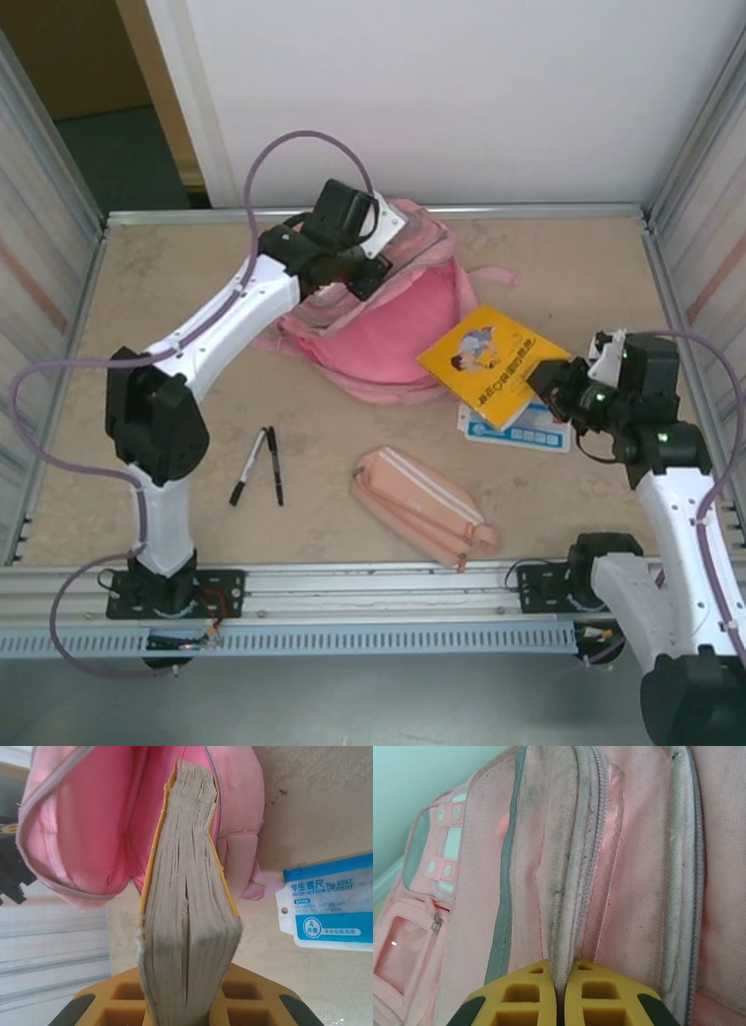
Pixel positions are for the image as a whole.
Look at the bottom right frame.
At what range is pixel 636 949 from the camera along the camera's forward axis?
0.093 metres

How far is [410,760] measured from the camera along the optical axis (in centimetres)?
35.1

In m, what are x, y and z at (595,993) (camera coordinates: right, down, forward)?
(0.012, 0.035, 0.074)

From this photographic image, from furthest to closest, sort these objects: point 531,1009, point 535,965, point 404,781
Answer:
1. point 404,781
2. point 535,965
3. point 531,1009

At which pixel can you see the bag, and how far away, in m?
[635, 892], 0.097 m

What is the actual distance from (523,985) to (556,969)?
0.038ft

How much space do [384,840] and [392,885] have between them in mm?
94

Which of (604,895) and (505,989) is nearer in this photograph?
(505,989)

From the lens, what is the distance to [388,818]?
1.273 ft

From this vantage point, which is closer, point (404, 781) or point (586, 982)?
point (586, 982)

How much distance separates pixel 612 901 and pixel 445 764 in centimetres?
42.1

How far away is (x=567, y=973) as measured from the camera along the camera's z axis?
0.242ft

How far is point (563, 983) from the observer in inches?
2.85

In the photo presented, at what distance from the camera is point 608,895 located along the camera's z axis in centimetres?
10.3

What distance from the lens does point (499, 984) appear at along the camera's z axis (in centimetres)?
7.0

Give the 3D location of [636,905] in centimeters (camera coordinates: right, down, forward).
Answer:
(3.4, 0.9, 9.6)

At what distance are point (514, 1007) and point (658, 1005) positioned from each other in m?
0.037

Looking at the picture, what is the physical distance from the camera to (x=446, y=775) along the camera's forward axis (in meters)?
0.405
